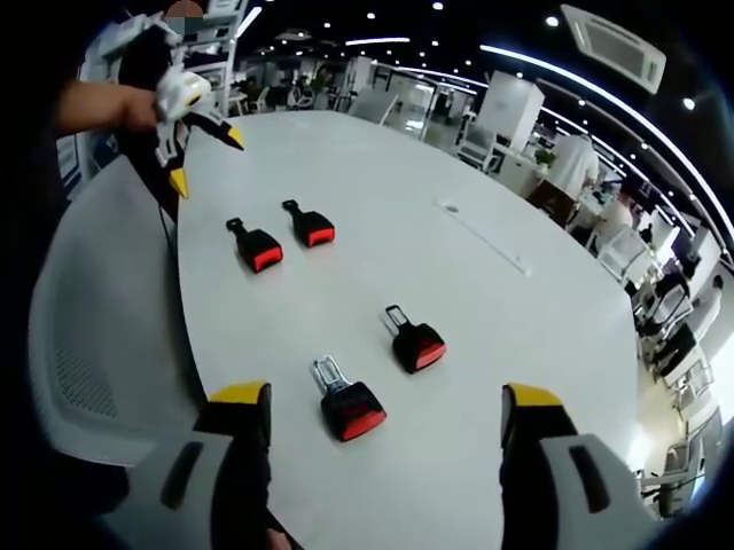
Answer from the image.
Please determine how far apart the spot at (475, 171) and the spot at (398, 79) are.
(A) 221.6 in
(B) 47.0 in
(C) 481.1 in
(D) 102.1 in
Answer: A
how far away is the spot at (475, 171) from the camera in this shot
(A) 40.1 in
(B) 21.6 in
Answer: A
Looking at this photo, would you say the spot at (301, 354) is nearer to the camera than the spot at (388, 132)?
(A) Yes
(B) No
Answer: A
